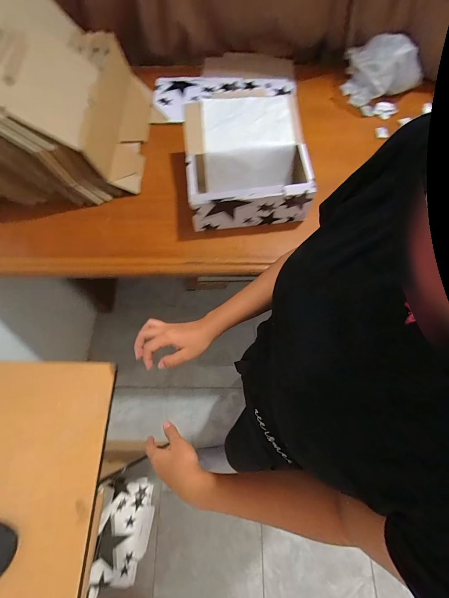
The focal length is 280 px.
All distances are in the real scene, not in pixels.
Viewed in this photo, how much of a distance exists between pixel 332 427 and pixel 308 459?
0.205 feet

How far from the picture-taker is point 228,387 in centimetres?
129.3

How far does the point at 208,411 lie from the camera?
1261 mm

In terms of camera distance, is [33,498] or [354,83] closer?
[33,498]

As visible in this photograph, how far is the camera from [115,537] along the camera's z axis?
2.878 ft

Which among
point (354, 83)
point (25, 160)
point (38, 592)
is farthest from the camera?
point (354, 83)

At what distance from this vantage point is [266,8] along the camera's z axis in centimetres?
106.8

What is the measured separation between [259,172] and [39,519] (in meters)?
0.870

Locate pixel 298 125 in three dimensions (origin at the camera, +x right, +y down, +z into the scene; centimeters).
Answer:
(18.0, -42.2, 67.8)

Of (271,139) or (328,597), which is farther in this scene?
(328,597)

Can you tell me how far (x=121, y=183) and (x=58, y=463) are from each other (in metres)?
0.657

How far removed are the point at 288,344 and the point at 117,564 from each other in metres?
0.944

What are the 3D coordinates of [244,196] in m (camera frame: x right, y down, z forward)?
(0.044, -0.225, 0.615)

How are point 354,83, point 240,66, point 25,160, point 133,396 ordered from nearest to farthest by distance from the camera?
point 25,160 < point 354,83 < point 240,66 < point 133,396

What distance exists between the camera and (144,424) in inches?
48.08

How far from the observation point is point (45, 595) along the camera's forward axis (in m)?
0.485

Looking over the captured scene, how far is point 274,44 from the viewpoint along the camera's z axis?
1.022 metres

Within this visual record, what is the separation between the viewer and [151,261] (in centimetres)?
68.0

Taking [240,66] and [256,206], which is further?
[240,66]

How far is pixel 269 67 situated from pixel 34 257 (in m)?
1.076

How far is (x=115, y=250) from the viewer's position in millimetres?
691

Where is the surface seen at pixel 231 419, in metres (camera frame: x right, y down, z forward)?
(0.033, 0.543, 1.258)

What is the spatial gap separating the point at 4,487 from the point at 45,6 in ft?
3.709
